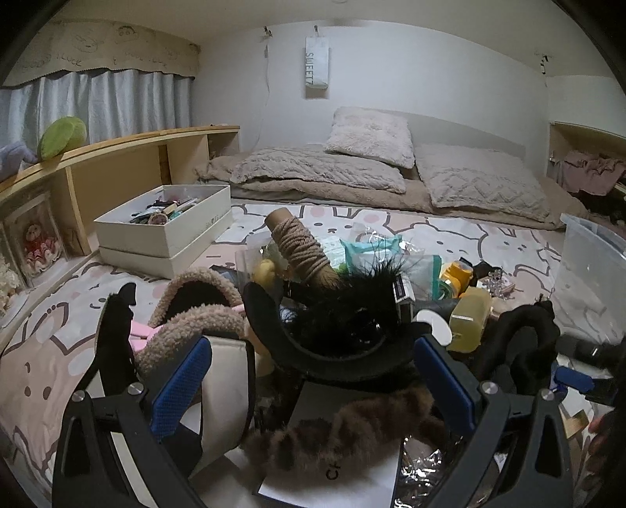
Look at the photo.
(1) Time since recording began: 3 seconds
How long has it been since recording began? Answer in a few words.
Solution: 3 seconds
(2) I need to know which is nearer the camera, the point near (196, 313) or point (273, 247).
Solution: The point near (196, 313).
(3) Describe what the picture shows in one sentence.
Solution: Two black gripper arms with blue pads reach over a cluttered pile of small items on a bed with a cartoon-print cover, with pillows behind and shelves at the sides.
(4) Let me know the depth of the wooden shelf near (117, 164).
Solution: 25.4 inches.
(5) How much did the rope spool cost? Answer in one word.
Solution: Unknown
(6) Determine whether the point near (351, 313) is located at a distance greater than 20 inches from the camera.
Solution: No.
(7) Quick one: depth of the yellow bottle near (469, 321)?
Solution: 8.6 inches.
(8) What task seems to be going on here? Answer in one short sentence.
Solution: It looks like a pile of mixed belongings on a bed is being sorted or tidied.
